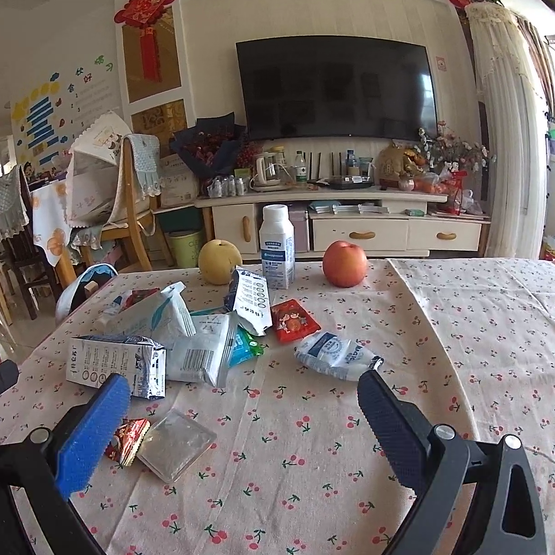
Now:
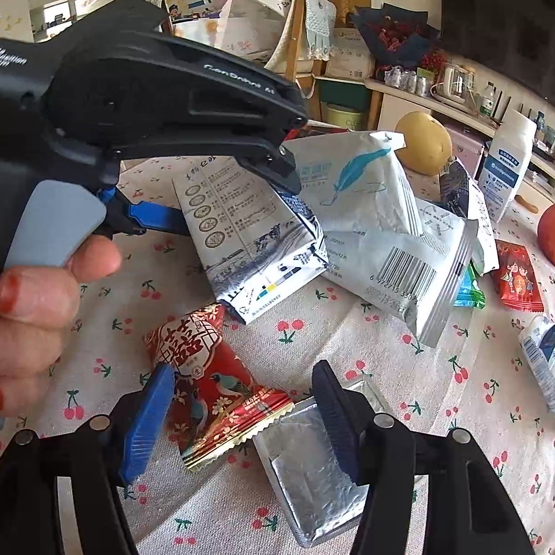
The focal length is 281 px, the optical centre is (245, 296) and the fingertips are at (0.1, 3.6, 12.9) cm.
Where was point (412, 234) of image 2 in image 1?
[194, 338]
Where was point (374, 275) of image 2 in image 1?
[181, 367]
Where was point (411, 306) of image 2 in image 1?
[204, 374]
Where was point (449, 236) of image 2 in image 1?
[218, 328]
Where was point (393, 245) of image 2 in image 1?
[187, 348]
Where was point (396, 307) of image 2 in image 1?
[198, 377]
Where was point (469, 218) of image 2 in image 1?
[233, 310]
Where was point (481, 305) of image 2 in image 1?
[260, 353]
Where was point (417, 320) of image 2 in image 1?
[210, 379]
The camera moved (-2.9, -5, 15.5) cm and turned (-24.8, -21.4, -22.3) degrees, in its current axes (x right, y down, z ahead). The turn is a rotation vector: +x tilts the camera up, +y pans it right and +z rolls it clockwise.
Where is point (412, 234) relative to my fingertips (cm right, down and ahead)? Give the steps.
In image 1: (194, 338)
Lens distortion: too large to triangulate
Depth ≈ 13.5 cm
Right of the camera ≈ 9.4 cm
Down from the camera ≈ -3.5 cm
Offset = (right, down, depth) - fingertips = (9.4, -3.5, 13.5) - (0.1, 3.6, 12.9) = (9.3, -7.1, 0.6) cm
Between the fingers? no
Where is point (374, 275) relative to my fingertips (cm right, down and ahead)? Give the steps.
In image 1: (181, 367)
Lens distortion: too large to triangulate
Depth ≈ 14.4 cm
Right of the camera ≈ 7.1 cm
Down from the camera ≈ -1.2 cm
Offset = (right, down, depth) - fingertips = (7.1, -1.2, 14.4) - (0.1, 3.6, 12.9) = (7.0, -4.8, 1.5) cm
Between the fingers? no
